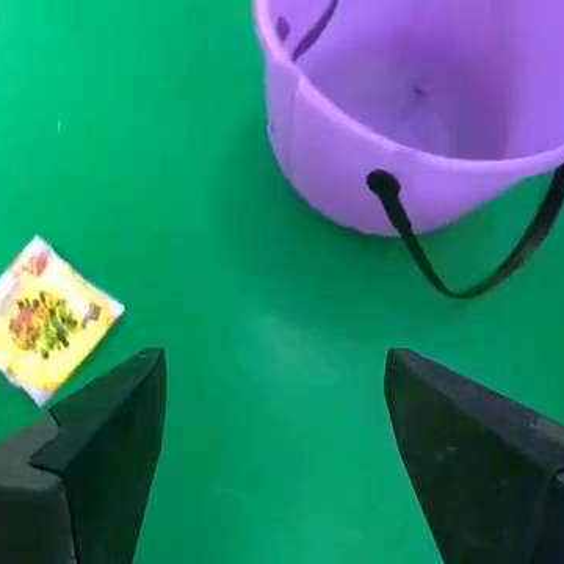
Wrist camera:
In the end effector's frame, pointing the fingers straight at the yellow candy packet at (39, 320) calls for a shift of 5 inches left and 3 inches down.
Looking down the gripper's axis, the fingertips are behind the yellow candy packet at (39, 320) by 8 inches.
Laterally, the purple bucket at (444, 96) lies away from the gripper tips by 5 inches right.
